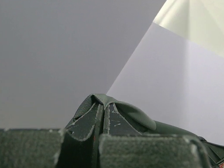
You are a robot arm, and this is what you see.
[INFO] the cloth located at x=105, y=101 depth value (mm): 132
[INFO] the spot at pixel x=119, y=120/the spot at pixel x=62, y=55 farther from lens: spot at pixel x=62, y=55
[INFO] the spot at pixel x=146, y=47 distance from lens (mm): 1056
